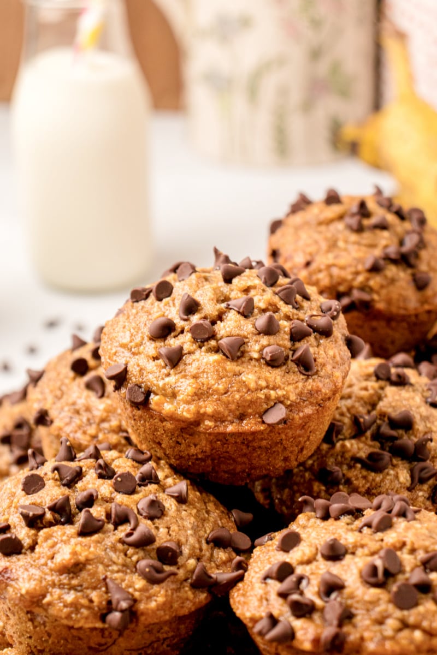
The banana chocolate chip muffin at (229, 367) measures 2.5 in across.
In camera coordinates, the banana chocolate chip muffin at (229, 367) has a depth of 13.0 in.
